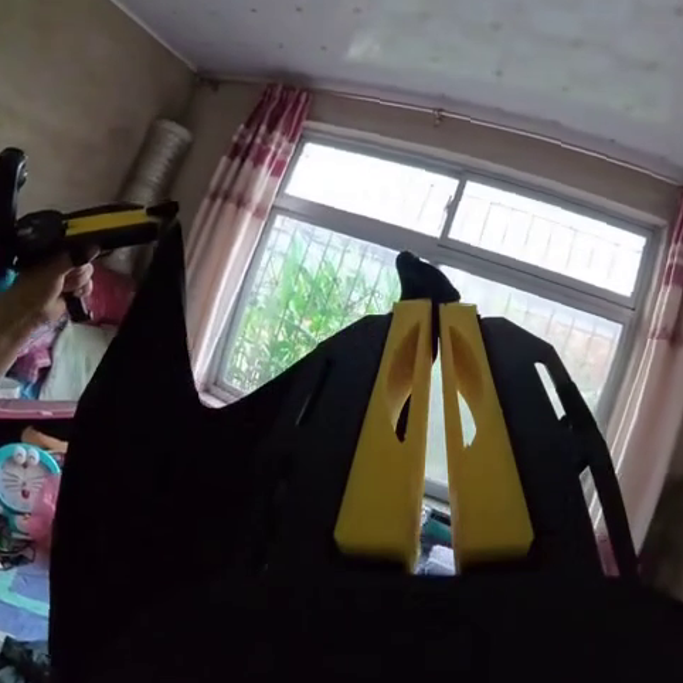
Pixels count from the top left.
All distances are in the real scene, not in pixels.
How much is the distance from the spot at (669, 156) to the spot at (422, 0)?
5.5 feet.
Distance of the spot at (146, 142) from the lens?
9.6 feet.
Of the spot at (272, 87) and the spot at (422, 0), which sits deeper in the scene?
The spot at (272, 87).
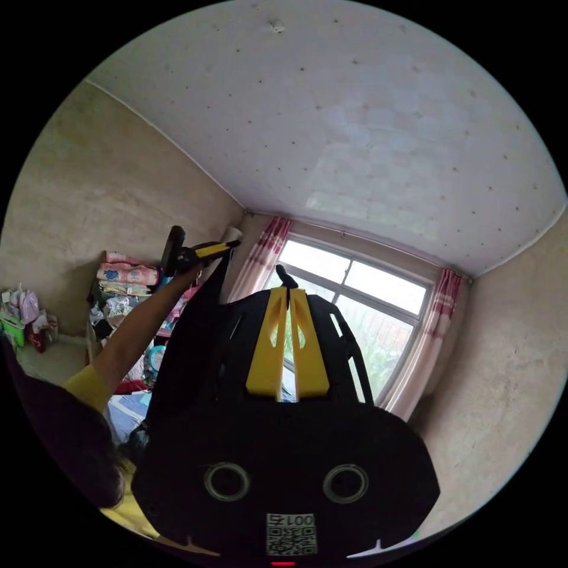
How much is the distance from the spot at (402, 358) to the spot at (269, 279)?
8.7 feet.
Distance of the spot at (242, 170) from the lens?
7.0 feet.
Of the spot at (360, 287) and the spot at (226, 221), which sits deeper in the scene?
The spot at (226, 221).
